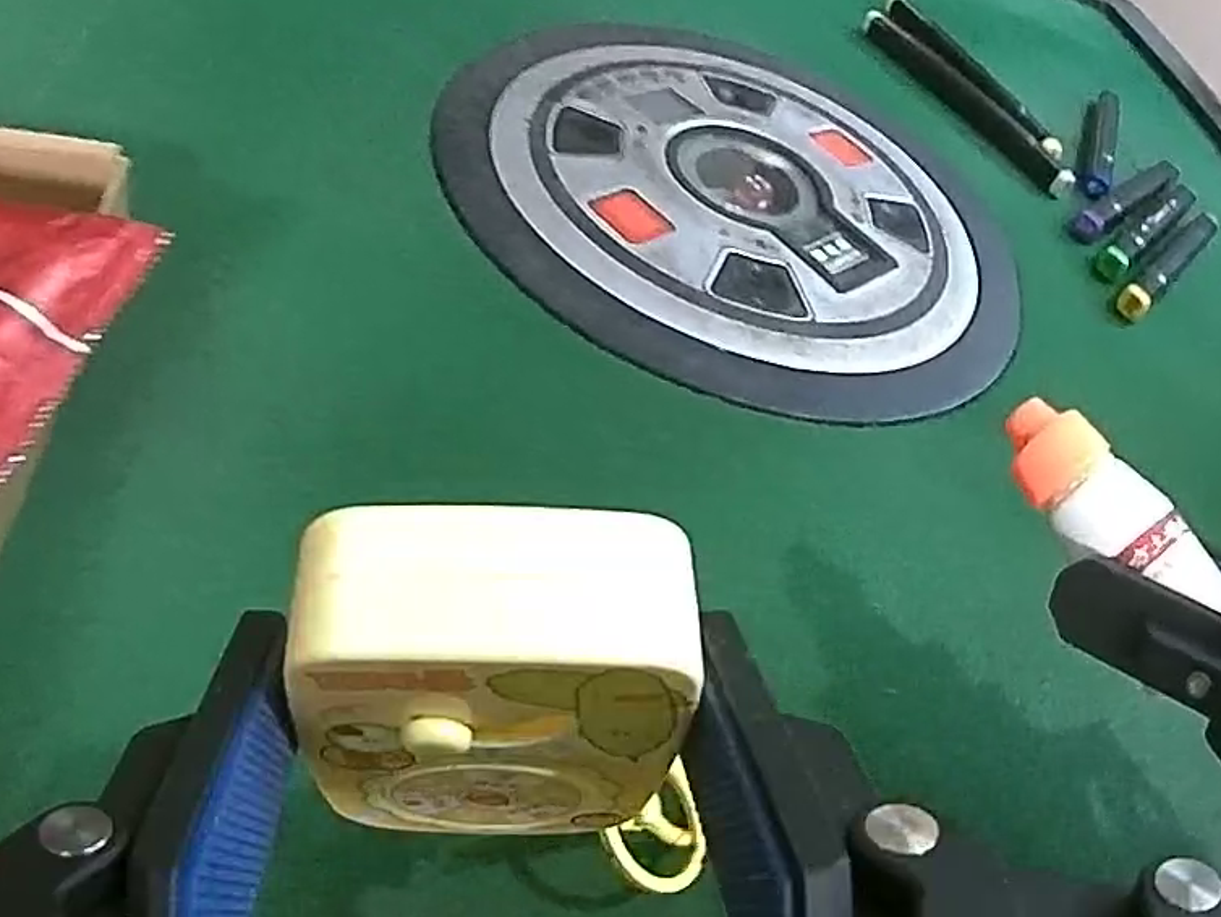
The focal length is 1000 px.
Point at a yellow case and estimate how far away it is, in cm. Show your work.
Pixel: (493, 663)
Edges: (282, 670), (703, 670)
Size in the image = 703 − 282 = 421 px
Physical size ≈ 4.4 cm
Depth = focal length × physical size / size in the image = 1000 × 4.4 / 421 = 10.5 cm
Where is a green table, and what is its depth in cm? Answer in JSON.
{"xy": [201, 127], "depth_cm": 32.4}
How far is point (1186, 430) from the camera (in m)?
0.31
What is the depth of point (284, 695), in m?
0.11
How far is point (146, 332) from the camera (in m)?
0.26
